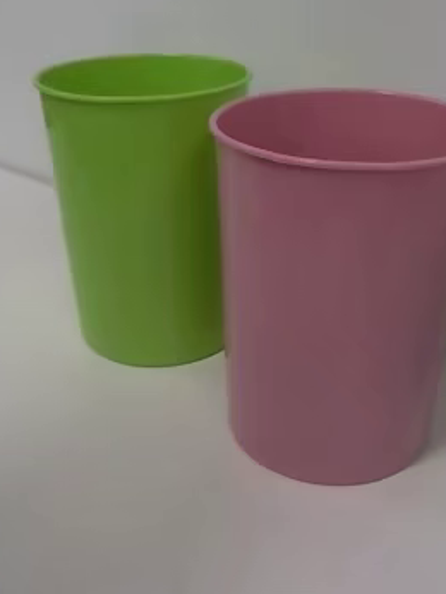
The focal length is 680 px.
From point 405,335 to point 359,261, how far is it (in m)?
0.06

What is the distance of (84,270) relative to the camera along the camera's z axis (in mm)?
544

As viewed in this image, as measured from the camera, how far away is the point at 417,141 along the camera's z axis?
45.7 cm

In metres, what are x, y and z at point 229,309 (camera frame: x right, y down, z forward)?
(0.004, 0.009, 0.437)

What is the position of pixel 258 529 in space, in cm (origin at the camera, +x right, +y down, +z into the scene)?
(2.2, 14.4, 41.0)

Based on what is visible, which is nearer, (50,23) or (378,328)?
(378,328)

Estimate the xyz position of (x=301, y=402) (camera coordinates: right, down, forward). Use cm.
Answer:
(4.8, 6.5, 41.3)

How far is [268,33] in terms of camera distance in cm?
62.0

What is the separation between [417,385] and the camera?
1.358 feet

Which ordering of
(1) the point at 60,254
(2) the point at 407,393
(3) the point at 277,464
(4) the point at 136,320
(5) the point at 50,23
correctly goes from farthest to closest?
(5) the point at 50,23
(1) the point at 60,254
(4) the point at 136,320
(3) the point at 277,464
(2) the point at 407,393

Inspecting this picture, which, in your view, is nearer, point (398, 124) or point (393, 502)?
point (393, 502)

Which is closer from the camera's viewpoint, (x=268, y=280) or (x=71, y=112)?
(x=268, y=280)

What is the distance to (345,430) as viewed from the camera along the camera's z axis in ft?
1.36

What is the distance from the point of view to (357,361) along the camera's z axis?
39.0 cm

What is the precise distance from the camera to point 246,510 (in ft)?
1.39

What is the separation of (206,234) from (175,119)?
94mm

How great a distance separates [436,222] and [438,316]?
0.07 meters

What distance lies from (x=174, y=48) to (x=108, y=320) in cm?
31.5

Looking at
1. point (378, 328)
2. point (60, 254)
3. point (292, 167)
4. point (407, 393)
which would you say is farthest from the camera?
point (60, 254)

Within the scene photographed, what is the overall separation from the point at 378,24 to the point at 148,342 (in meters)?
0.32

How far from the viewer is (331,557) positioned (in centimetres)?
39.0

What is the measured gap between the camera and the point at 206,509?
16.75 inches

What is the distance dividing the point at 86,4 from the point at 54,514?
1.892 ft
